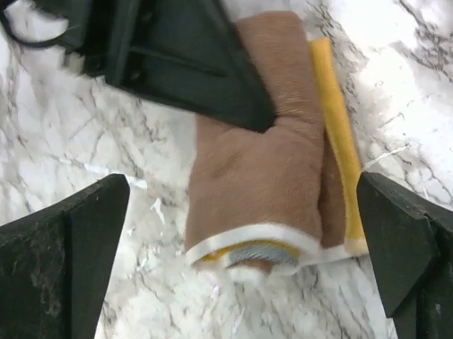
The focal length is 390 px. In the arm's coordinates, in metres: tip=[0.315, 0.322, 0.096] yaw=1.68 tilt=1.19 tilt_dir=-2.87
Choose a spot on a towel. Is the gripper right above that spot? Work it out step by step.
Towel: at (273, 217)
Going straight down, the gripper lands at: (271, 191)
Offset right in the image ≈ 0.002 m
Offset up in the image ≈ -0.012 m
Image right, in the arm's axes = (cos(yaw), sin(yaw)) = (cos(1.68), sin(1.68)) = (-0.109, 0.994)
Image up, in the arm's axes = (-sin(yaw), cos(yaw)) = (-0.994, -0.109)
Move = offset right * image right + offset up * image up = 0.002 * (-0.109, 0.994) + (-0.012) * (-0.994, -0.109) = (0.012, 0.003) m
New position = tip + move = (0.315, 0.322) + (0.012, 0.003) = (0.327, 0.325) m
Distance to move = sqrt(0.012^2 + 0.003^2) = 0.012 m
Lined up (within 0.02 m)? 0.012 < 0.02, so yes
